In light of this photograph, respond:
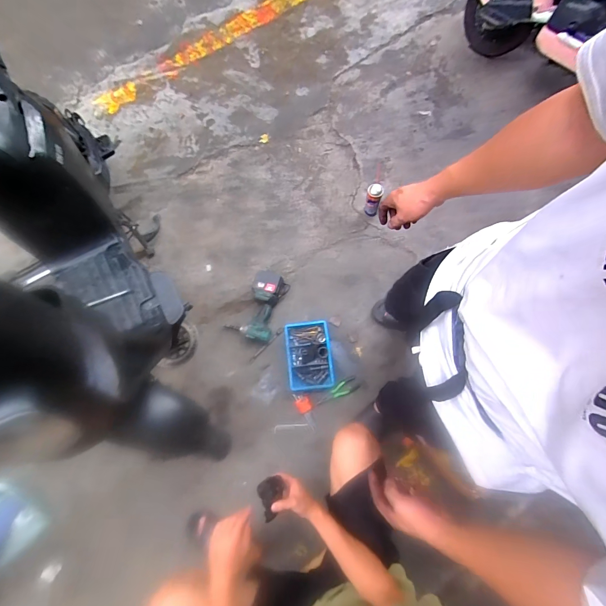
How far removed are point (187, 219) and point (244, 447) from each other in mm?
1038

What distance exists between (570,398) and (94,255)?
125.9 centimetres

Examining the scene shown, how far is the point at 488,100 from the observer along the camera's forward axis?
61.71 inches

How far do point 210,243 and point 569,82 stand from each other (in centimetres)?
178.4

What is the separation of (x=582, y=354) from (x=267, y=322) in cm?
119.6

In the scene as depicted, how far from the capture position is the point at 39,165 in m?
0.92

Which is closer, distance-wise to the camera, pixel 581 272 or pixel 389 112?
pixel 581 272

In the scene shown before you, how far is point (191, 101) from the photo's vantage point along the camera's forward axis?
5.706ft

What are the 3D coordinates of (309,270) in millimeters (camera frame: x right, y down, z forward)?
(26, -140, 1500)

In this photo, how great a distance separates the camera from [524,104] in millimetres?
1559

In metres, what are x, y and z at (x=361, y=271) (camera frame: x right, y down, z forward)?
(0.249, -0.134, 1.478)

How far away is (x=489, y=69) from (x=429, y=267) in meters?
1.53

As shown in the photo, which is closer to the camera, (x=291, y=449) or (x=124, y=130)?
(x=291, y=449)

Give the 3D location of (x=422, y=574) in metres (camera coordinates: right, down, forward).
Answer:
(0.417, 0.951, 1.212)

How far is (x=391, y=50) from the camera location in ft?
5.58

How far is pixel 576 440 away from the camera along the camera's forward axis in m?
0.26

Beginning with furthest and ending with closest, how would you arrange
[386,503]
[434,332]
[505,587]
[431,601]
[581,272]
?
[431,601]
[386,503]
[434,332]
[505,587]
[581,272]

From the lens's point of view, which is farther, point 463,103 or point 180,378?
point 463,103

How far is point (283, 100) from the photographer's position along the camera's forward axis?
1725 millimetres

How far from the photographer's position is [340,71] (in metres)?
1.72

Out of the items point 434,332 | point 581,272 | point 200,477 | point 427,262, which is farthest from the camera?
point 200,477

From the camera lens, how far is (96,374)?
0.68 meters

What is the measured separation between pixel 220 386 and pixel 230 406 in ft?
0.29
